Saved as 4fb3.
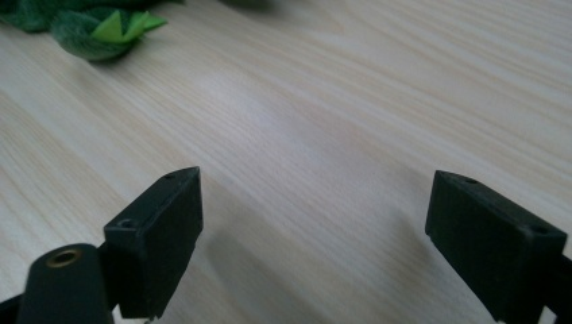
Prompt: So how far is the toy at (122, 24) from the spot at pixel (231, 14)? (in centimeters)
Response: 5.6 cm

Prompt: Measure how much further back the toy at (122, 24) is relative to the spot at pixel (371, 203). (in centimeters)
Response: 2.9 cm

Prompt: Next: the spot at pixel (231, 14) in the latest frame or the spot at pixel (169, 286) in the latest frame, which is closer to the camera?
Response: the spot at pixel (169, 286) in the latest frame

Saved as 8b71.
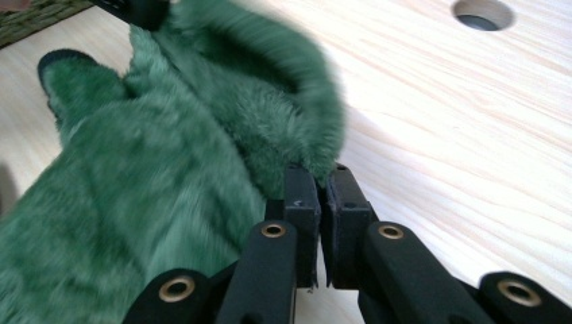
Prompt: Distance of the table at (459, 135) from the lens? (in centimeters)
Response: 18.9 cm

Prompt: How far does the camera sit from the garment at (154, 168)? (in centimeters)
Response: 15.3 cm

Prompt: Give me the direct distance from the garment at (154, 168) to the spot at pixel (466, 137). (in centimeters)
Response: 18.9 cm

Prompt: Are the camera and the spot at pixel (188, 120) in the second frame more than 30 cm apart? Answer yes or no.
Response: no

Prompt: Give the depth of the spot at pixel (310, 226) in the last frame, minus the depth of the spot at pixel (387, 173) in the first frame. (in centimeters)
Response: -4.4 cm

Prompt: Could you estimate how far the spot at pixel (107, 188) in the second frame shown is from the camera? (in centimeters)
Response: 14.7 cm

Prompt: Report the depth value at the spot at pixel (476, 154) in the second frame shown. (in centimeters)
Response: 18.1 cm

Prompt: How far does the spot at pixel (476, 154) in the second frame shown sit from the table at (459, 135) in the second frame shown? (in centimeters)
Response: 1.6 cm

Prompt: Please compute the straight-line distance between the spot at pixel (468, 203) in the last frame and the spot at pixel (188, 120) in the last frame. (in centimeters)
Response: 16.6 cm

